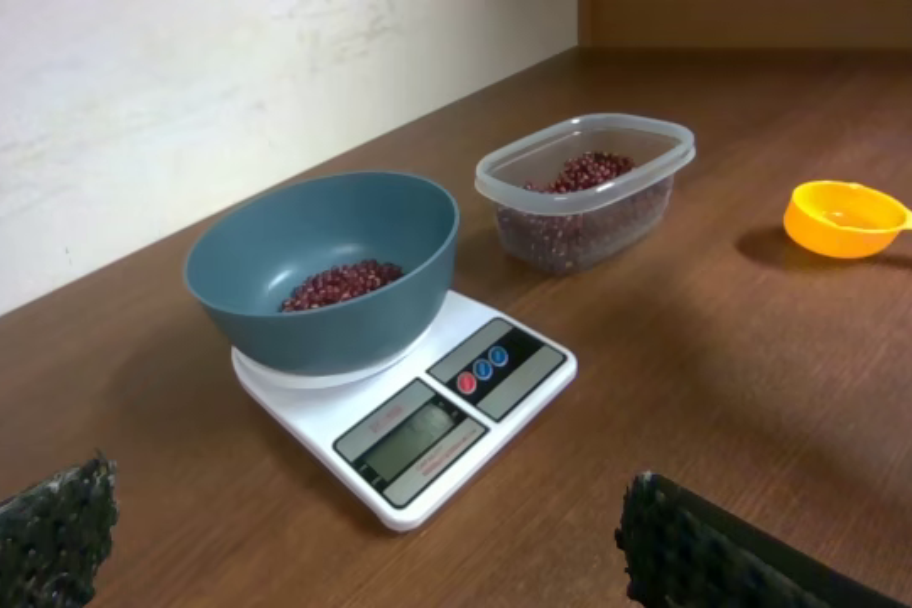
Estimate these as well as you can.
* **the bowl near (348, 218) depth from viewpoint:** 40.8 centimeters.
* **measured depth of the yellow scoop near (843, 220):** 38.0 centimeters.
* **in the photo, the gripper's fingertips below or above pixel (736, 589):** Above.
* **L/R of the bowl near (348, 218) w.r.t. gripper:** Left.
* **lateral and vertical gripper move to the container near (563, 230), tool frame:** Right: 13.2 centimeters and down: 5.2 centimeters.
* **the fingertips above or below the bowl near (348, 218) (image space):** Below.
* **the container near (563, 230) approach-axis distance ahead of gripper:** 30.4 centimeters.
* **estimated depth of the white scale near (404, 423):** 30.6 centimeters.
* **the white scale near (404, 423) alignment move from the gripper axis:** Right: 1.5 centimeters and down: 12.2 centimeters.
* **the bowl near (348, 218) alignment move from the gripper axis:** Left: 2.2 centimeters and down: 5.0 centimeters.
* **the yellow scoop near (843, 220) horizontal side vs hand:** Right.
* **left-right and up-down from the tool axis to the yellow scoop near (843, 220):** Right: 32.6 centimeters and down: 4.2 centimeters.
